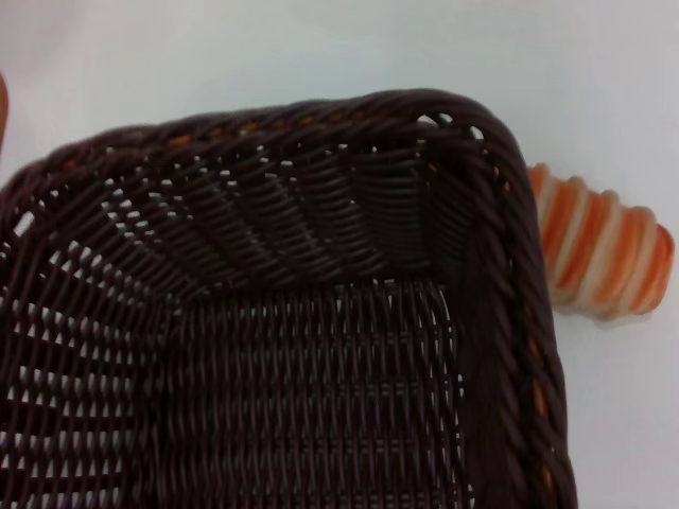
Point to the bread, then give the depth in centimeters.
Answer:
(599,249), 29.7 centimeters

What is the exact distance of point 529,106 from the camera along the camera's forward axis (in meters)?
0.38

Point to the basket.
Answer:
(319, 118)

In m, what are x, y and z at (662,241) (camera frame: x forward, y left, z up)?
(0.305, -0.148, 0.007)

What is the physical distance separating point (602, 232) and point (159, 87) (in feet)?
0.86

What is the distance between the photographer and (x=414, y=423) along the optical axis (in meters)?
0.32

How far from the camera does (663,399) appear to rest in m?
0.33

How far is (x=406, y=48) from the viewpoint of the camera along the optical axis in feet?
1.29

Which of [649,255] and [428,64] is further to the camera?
[428,64]

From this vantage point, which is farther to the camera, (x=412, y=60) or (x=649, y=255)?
(x=412, y=60)

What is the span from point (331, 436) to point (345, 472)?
0.060 ft

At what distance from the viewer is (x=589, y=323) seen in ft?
1.10

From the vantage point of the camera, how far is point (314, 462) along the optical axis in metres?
0.32

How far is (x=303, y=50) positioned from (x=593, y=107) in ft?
0.58

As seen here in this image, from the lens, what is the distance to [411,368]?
12.99 inches

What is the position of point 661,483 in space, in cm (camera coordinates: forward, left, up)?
(31.4, -15.3, -11.0)

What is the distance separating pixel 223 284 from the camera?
35.1 cm

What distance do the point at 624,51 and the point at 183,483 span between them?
1.151 ft
